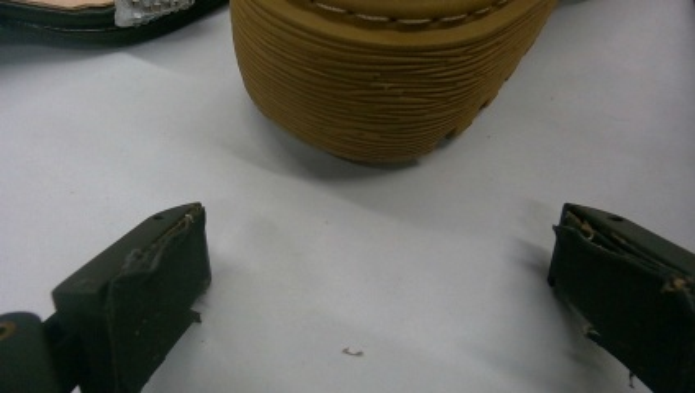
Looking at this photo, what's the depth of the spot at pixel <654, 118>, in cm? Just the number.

12.6

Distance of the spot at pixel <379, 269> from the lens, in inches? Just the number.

3.9

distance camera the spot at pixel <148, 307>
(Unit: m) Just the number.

0.062

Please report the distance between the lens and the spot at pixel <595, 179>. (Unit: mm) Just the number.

113

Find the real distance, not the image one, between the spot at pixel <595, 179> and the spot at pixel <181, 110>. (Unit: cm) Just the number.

14.3

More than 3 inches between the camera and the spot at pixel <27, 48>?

yes

